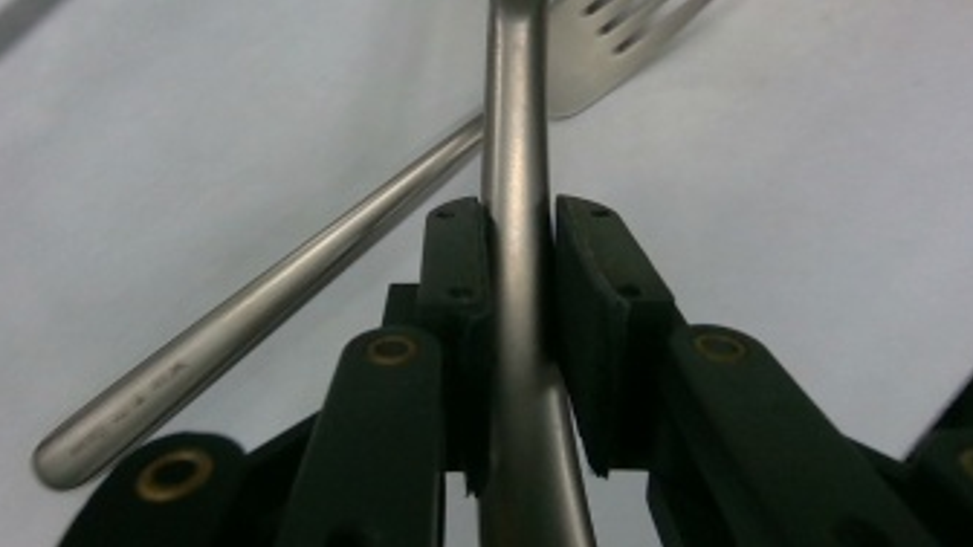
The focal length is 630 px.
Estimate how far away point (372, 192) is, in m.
0.144
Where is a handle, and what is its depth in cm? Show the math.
Position in the image: (160, 386)
Edges: (41, 475), (465, 158)
Apparent size = sqrt((465 - 41)^2 + (475 - 158)^2) = 529 px
Actual size: about 11.3 cm
Distance = focal length * actual size / apparent size = 630 * 11.3 / 529 = 13.5 cm
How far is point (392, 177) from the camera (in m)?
0.144
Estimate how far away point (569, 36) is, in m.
0.150
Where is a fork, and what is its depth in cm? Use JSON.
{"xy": [609, 33], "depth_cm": 15.2}
